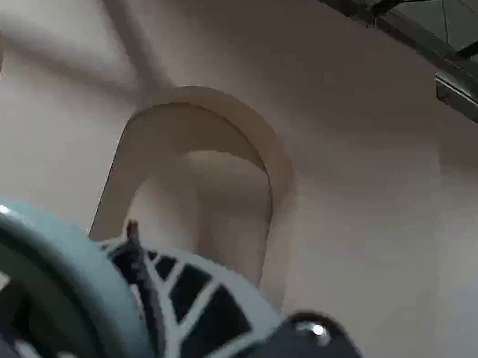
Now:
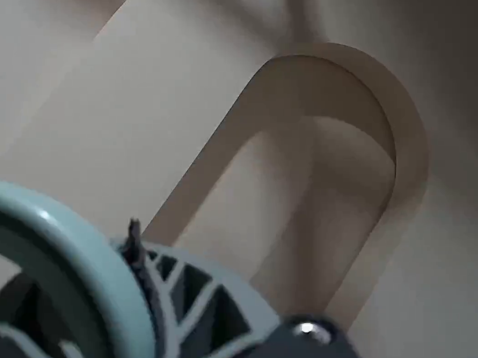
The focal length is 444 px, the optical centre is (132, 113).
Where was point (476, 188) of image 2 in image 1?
[339, 170]
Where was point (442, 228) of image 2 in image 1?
[323, 213]
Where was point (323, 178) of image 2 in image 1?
[210, 204]
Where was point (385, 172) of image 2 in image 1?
[260, 183]
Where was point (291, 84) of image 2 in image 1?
[158, 131]
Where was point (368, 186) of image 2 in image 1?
[251, 199]
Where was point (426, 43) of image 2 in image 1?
[256, 66]
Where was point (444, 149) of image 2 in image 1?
[300, 147]
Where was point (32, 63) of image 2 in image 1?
out of view
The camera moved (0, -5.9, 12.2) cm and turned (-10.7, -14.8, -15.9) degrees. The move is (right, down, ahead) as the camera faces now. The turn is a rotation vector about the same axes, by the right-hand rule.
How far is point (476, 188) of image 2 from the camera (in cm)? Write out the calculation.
Match in image 1: (339, 170)
Lens distortion: too large to triangulate
Estimated depth ≈ 159.4 cm
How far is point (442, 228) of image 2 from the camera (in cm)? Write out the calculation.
Match in image 1: (323, 213)
Lens distortion: too large to triangulate
Estimated depth ≈ 155.1 cm
